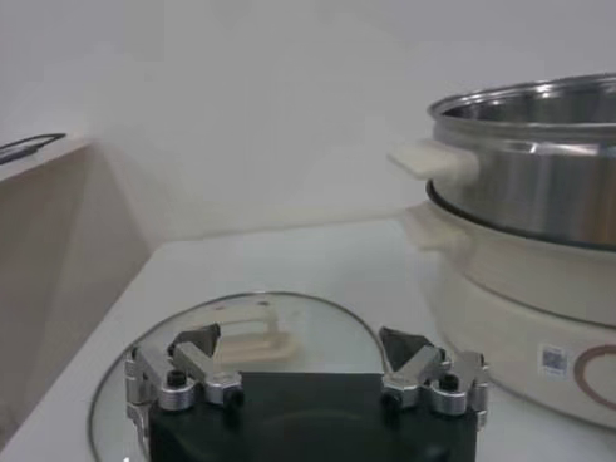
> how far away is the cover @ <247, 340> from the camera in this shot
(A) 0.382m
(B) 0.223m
A
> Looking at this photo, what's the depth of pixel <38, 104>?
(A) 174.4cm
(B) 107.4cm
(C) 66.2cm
C
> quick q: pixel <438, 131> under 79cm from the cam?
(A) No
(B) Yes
B
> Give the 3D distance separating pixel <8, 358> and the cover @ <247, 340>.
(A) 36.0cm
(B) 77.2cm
B
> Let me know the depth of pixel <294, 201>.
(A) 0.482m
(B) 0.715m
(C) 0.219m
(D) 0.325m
B
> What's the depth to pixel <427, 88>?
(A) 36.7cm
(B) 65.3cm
B
